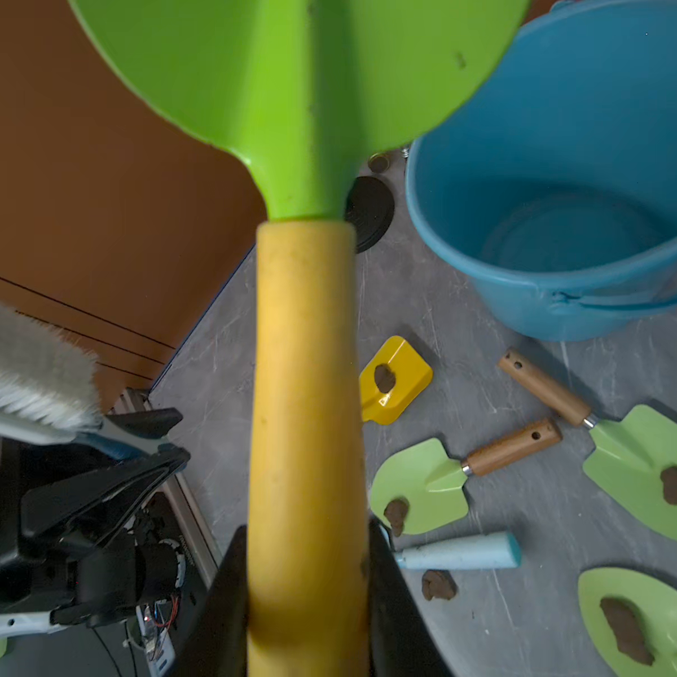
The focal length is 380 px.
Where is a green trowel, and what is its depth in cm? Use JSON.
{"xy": [663, 473], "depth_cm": 29.4}
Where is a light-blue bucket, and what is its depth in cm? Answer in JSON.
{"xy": [596, 175], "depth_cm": 36.5}
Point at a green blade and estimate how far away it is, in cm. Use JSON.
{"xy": [302, 83], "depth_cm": 7.1}
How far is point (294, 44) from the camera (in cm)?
7.1
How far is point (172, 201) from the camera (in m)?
0.580
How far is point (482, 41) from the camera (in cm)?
7.2
